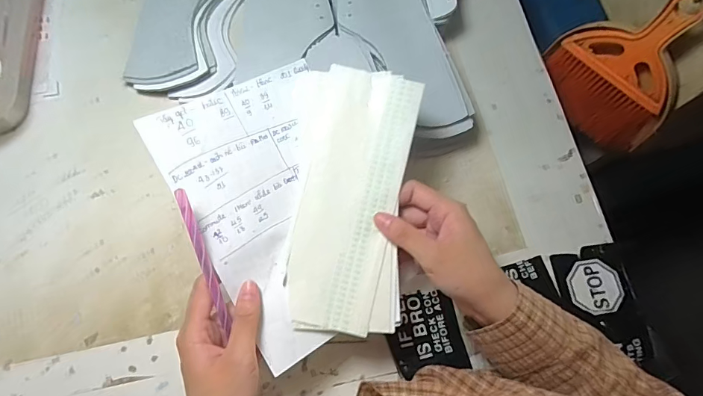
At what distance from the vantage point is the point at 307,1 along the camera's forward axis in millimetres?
444

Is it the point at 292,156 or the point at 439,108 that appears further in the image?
the point at 439,108

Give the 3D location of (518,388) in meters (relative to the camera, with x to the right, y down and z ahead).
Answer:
(0.115, 0.132, 0.293)

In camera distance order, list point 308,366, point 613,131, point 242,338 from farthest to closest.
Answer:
1. point 613,131
2. point 308,366
3. point 242,338

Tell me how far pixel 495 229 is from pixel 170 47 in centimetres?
38.5

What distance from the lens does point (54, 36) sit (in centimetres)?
47.0

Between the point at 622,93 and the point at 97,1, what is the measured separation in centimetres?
61.4

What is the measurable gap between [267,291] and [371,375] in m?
0.13

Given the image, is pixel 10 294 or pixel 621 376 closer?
pixel 621 376

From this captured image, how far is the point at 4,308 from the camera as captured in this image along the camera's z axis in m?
0.38

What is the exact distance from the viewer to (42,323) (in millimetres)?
380

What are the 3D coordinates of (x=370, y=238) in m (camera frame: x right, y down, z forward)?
(0.015, 0.032, 0.335)

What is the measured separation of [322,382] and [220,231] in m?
0.17

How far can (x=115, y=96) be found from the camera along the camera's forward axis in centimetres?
45.1

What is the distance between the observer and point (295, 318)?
32.1cm

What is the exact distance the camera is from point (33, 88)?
44.9 centimetres

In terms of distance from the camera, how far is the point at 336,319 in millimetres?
324

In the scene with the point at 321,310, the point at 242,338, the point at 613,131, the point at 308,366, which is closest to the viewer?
the point at 242,338

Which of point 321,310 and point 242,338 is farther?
point 321,310

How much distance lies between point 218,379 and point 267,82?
22.6 centimetres

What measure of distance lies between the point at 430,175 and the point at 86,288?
1.140ft

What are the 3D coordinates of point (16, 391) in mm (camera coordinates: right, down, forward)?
(-286, 165, 360)

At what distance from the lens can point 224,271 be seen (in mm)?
312
